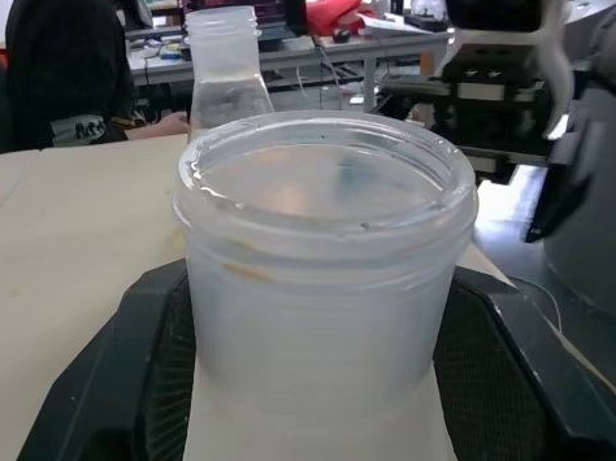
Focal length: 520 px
distance camera the person at (74, 37)
I need it in centimeters. No need to be exact. Digits only. Answer: 84
What is the depth value of the spot at (66, 22) in centimeters? No need to be exact. Digits only. Answer: 84
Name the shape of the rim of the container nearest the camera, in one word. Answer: Round
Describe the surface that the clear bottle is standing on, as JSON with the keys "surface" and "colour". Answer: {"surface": "tabletop", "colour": "cream"}
What's the spatial distance between the spot at (439, 278) and the person at (74, 37) in centimeters? No need to be exact. Digits only. Answer: 93
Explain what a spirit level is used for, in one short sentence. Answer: A spirit level is used to check whether a surface is perfectly horizontal or vertical.
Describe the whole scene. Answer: A translucent, whitish plastic container sits between two dark gripper fingers, with a clear bottle behind it on a pale table. Someone in dark clothing is at the far left, and a cluttered desk and what looks like robotic equipment are in the background.
Give me the range from the camera to the spot at (504, 61). I need it in centimeters. No need to be exact. Digits only. Answer: 22
